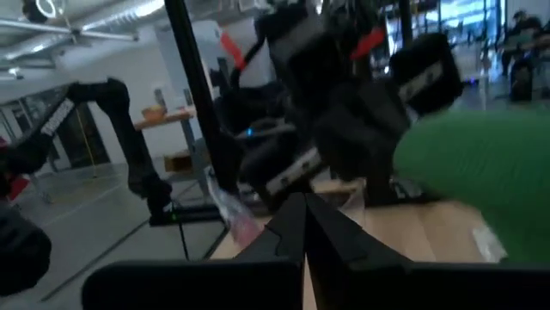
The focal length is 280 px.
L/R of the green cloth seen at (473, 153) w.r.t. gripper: right
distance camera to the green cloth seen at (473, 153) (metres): 0.11
